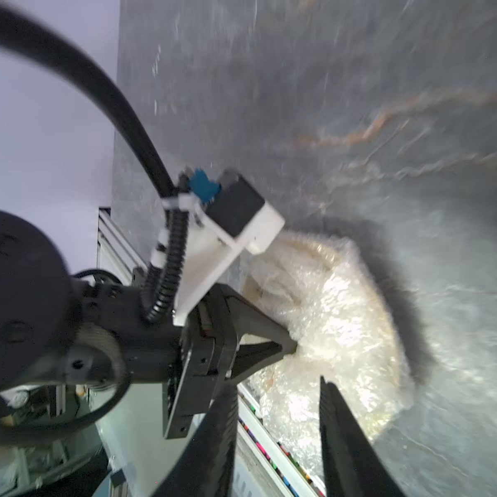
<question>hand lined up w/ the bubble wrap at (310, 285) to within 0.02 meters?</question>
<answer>Nope.</answer>
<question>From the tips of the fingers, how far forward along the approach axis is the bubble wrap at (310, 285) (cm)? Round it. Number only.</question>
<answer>11</answer>
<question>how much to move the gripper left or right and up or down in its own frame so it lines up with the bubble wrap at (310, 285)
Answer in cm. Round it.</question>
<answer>right by 3, down by 3</answer>
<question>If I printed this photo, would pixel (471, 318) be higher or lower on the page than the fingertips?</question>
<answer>Higher.</answer>
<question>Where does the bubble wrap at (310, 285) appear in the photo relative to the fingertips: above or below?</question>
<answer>Above.</answer>
